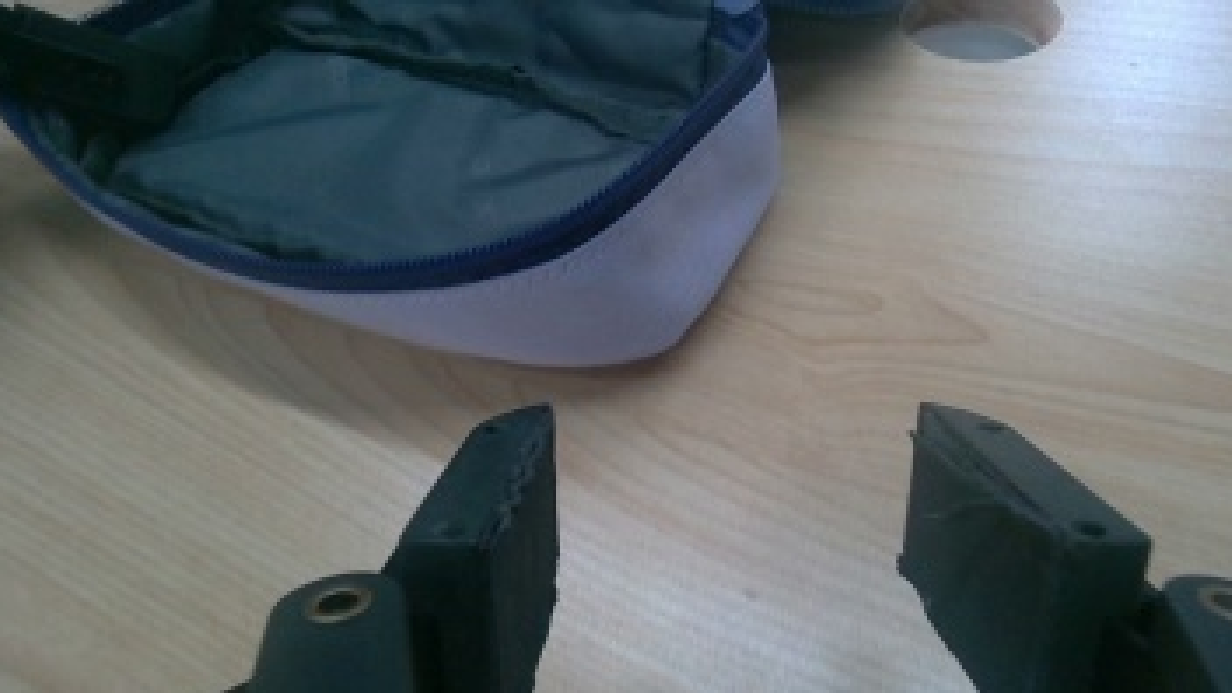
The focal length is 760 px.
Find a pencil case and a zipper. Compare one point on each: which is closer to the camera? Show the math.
Pencil case: pixel (474, 173), depth ≈ 21.8 cm
Zipper: pixel (526, 250), depth ≈ 15.3 cm
Depths: 15.3 < 21.8
Closer to the camera: zipper
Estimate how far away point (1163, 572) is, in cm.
14.3
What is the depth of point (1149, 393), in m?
0.165
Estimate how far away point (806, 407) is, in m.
0.173
